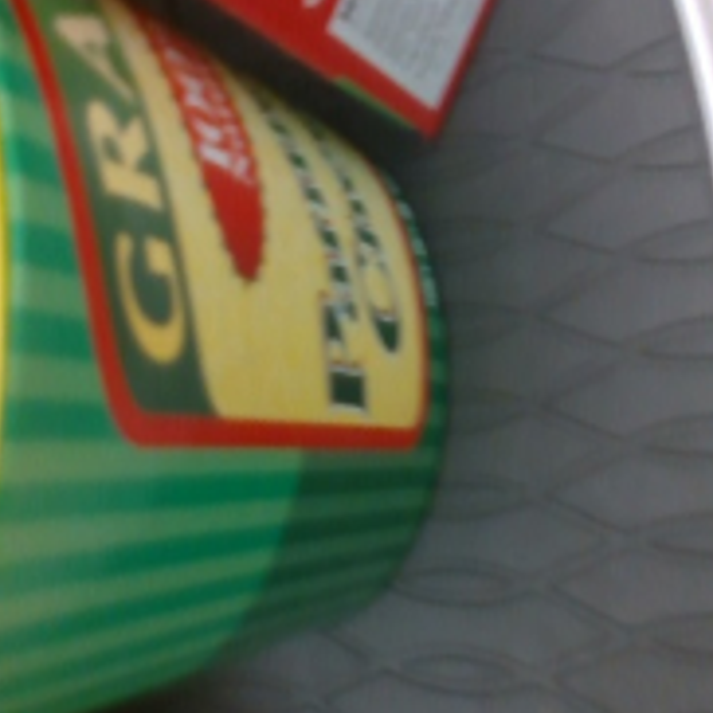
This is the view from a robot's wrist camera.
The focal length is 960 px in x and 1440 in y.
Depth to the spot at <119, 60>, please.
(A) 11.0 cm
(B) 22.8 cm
(A) 11.0 cm

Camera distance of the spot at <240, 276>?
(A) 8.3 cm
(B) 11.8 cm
(B) 11.8 cm

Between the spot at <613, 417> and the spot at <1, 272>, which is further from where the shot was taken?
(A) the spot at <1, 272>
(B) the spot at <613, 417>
(B) the spot at <613, 417>

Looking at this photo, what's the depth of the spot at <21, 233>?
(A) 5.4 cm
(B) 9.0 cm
(B) 9.0 cm

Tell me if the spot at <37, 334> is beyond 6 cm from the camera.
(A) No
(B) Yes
(B) Yes

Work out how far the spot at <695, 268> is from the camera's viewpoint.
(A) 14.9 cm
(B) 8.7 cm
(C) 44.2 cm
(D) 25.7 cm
(A) 14.9 cm

